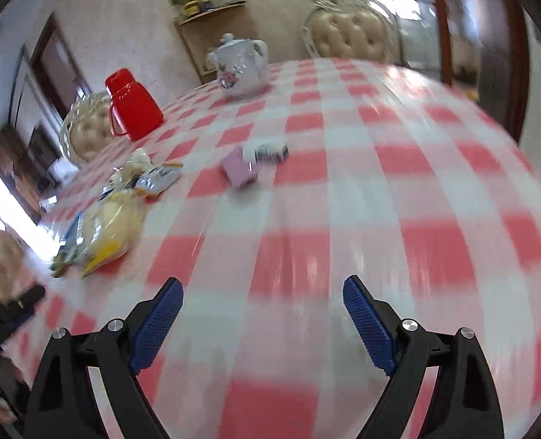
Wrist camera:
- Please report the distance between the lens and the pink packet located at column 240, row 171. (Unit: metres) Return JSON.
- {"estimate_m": 0.243}
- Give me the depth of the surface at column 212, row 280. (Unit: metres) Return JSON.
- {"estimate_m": 0.170}
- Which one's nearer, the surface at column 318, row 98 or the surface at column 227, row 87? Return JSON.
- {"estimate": "surface at column 318, row 98"}
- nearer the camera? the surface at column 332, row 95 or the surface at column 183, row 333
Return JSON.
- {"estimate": "surface at column 183, row 333"}
